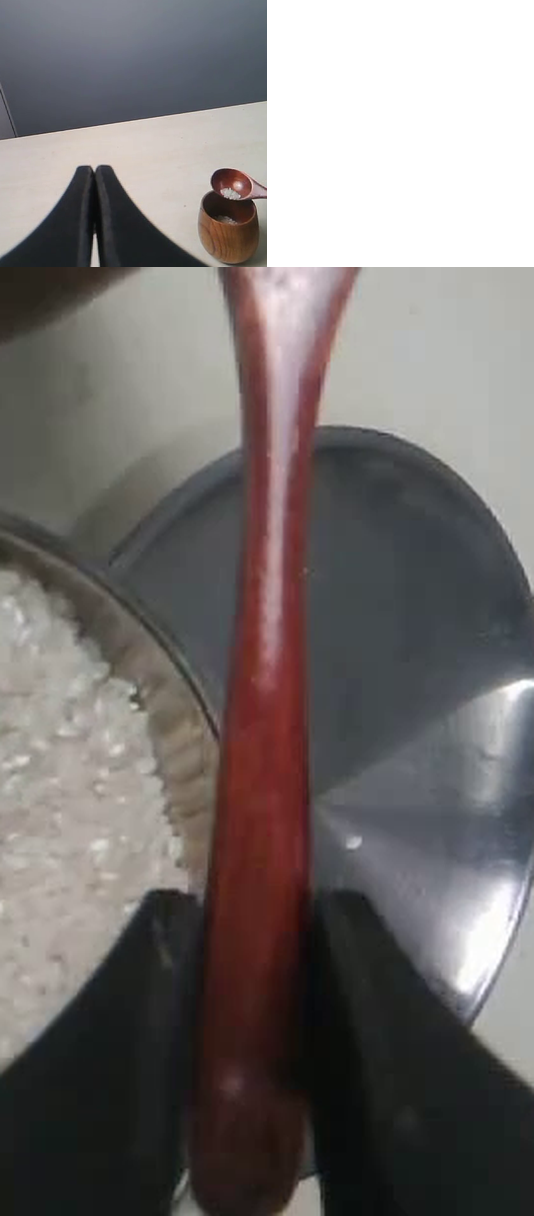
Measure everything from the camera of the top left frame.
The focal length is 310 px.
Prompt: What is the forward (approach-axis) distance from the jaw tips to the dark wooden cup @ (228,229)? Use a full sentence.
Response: The approach-axis offset between the TCP and the dark wooden cup @ (228,229) is 20.4 centimetres.

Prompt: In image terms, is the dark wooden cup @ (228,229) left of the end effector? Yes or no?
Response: no

